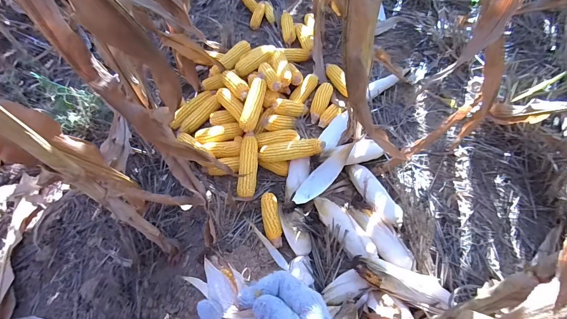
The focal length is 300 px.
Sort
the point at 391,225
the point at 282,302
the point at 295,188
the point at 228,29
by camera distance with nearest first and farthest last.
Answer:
1. the point at 282,302
2. the point at 391,225
3. the point at 295,188
4. the point at 228,29

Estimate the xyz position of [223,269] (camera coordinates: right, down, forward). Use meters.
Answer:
(-0.079, 0.147, 0.389)

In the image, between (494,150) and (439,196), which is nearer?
(439,196)

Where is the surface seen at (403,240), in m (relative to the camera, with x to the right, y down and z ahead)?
(0.312, 0.211, 0.763)

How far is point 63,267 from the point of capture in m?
0.779

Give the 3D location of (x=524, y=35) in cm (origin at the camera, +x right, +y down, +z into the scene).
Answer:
(91.9, -47.1, 114.8)

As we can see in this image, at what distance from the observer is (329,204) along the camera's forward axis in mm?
799

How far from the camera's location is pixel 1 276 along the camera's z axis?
75.6 cm

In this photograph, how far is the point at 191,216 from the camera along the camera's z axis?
0.878 m

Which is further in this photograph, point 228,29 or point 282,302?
point 228,29

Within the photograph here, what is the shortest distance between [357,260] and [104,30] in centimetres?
64.6

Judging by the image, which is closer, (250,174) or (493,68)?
(493,68)

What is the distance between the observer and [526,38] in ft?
3.728

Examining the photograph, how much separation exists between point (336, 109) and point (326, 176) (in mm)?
279

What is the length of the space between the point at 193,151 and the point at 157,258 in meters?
0.325

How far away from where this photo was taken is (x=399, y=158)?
32.38 inches

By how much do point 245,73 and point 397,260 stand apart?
81.2 centimetres

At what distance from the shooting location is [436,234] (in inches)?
29.41

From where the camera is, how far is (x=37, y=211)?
874 mm

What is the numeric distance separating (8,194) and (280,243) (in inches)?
33.98

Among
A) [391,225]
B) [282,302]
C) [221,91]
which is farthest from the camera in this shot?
[221,91]

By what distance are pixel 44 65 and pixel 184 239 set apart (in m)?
0.968

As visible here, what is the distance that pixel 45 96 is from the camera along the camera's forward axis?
3.667ft
